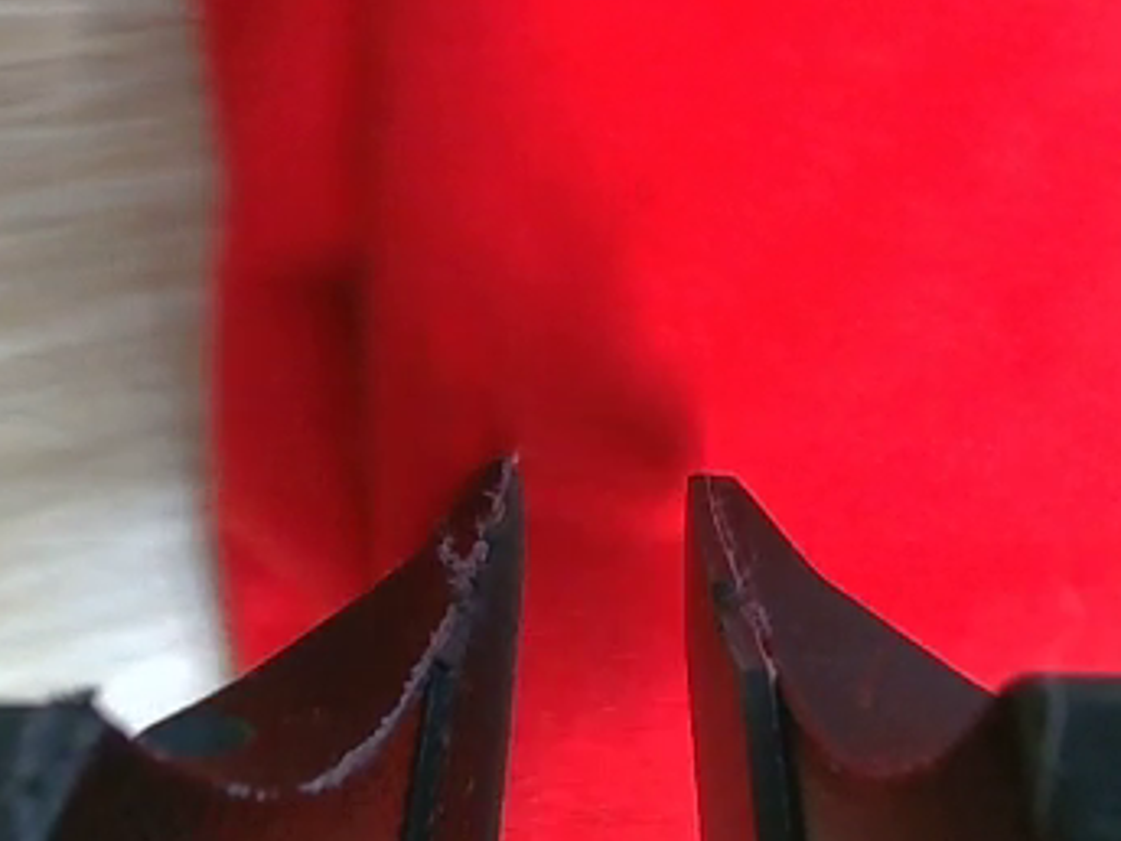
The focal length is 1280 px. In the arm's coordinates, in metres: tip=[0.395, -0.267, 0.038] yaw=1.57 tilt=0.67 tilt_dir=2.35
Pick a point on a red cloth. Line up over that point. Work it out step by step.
Red cloth: pixel (979, 53)
Spot straight below the gripper: (563, 452)
Error right in the image ≈ 0.066 m
Error up in the image ≈ 0.043 m
Image right, in the arm's axes = (cos(yaw), sin(yaw)) = (cos(1.57), sin(1.57)) = (0.001, 1.000)
Image up, in the arm's axes = (-sin(yaw), cos(yaw)) = (-1.000, 0.001)
Move = error right × image right + error up × image up = 0.066 × (0.001, 1.000) + 0.043 × (-1.000, 0.001) = (-0.043, 0.066) m
New position = tip + move = (0.395, -0.267) + (-0.043, 0.066) = (0.352, -0.201) m
Distance to move = √((-0.043)² + 0.066²) = 0.079 m
Lined up to begin with (within 0.02 m)? 0.079 ≥ 0.02, so no
